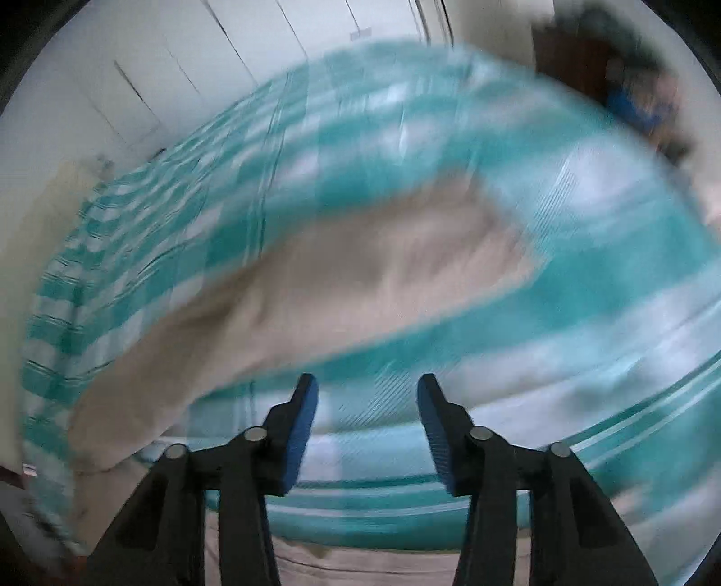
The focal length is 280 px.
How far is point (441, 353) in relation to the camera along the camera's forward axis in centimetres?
22.1

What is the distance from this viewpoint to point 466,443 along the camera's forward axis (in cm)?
7.7

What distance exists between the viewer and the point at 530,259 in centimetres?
22.2

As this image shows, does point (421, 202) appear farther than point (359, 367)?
Yes

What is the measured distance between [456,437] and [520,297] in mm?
178

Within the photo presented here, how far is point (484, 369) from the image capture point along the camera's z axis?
203 mm

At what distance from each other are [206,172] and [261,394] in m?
0.655

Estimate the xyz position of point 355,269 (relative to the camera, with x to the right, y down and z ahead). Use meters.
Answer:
(-0.009, -0.041, 0.279)

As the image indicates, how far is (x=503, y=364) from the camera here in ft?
0.650

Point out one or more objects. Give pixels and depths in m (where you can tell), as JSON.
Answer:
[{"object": "pants", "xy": [343, 280], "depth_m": 0.277}, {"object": "sheet", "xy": [609, 280]}]

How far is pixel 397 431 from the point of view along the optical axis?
0.203 metres

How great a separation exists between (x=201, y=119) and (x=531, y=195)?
2114 millimetres

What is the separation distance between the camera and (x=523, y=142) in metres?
0.272

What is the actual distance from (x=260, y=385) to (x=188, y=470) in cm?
20.7

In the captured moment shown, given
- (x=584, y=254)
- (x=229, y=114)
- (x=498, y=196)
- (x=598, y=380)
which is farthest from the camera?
(x=229, y=114)

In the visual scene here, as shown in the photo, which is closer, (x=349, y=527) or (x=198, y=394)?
(x=349, y=527)

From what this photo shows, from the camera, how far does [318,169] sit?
396 mm

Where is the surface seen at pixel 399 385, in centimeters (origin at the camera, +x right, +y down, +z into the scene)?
(2.9, 6.2, 22.1)
